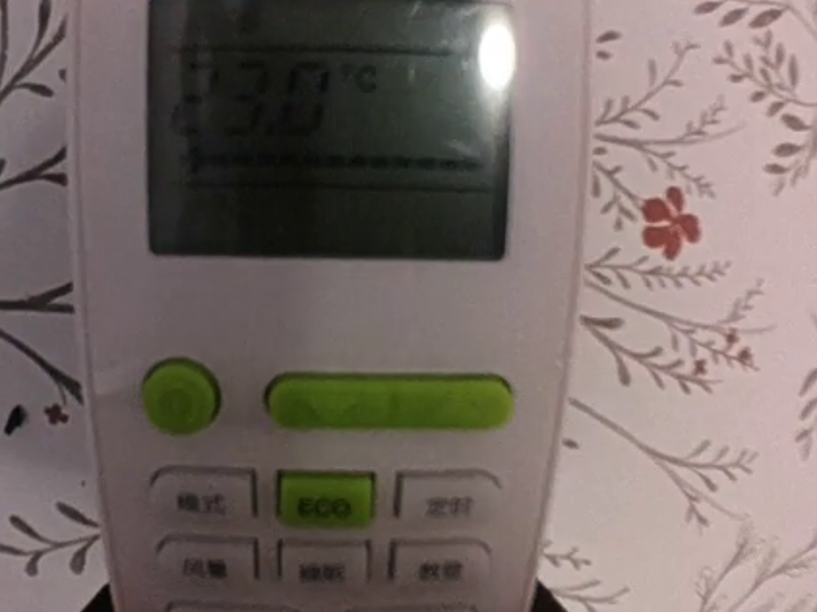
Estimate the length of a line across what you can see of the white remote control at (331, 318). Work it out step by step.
Real size ≈ 5.1 cm
Opposite edges: (82, 318), (574, 318)
Size in the image = 574 − 82 = 492 px
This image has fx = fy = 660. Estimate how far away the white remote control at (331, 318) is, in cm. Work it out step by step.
Distance from the camera = focal length × real size ÷ size in the image = 660 × 5.1 ÷ 492 = 6.8 cm
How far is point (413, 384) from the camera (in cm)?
6.6
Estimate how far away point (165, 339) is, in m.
0.065
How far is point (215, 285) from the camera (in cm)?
6.4
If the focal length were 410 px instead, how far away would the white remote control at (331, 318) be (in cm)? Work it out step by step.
Distance from the camera = focal length × real size ÷ size in the image = 410 × 5.1 ÷ 492 = 4.2 cm
